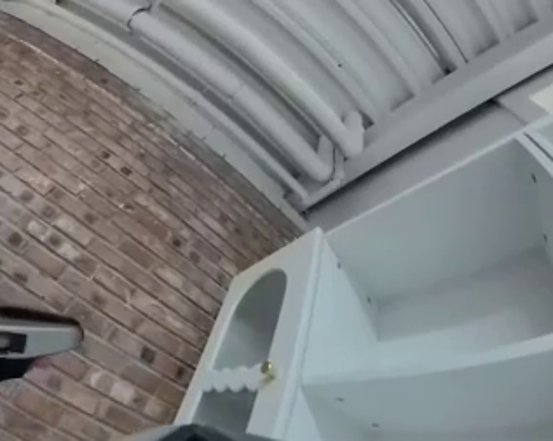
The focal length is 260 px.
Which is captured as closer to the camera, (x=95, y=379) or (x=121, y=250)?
(x=95, y=379)

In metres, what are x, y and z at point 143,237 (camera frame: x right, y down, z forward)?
(-0.384, 0.037, 0.713)

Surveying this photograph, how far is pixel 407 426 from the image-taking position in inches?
13.15

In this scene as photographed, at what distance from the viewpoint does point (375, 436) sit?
1.235ft

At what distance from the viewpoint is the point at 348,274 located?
22.55 inches

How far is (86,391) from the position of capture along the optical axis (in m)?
0.392

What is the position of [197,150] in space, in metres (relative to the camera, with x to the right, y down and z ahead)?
(-0.317, -0.305, 1.108)

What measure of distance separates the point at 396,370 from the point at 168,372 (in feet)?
1.839

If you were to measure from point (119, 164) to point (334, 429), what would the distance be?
91.3 cm

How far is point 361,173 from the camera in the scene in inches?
55.34

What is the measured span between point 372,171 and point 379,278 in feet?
2.875

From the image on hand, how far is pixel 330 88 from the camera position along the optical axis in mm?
1325

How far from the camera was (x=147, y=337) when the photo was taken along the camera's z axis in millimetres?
567

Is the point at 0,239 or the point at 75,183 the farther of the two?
the point at 75,183

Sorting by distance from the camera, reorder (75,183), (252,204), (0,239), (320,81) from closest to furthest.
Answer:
(0,239) < (75,183) < (252,204) < (320,81)

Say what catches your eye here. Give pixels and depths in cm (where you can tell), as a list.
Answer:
- knob [269,370]: 34.3 cm
- door [250,333]

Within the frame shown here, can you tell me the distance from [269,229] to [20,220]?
3.053 ft

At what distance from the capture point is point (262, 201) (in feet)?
4.129
